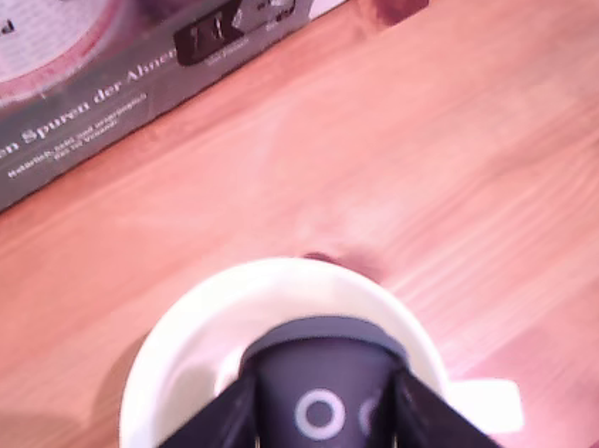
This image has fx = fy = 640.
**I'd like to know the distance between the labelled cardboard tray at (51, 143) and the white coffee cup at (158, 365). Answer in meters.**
Roughly 0.108 meters.

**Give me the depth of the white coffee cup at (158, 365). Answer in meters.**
Roughly 0.162 meters.

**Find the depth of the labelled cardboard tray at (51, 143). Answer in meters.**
Roughly 0.231 meters.

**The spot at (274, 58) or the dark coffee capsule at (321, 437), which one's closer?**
The dark coffee capsule at (321, 437).

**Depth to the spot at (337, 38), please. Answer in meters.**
Roughly 0.287 meters.

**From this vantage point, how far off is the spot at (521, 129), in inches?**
Roughly 11.0 inches.

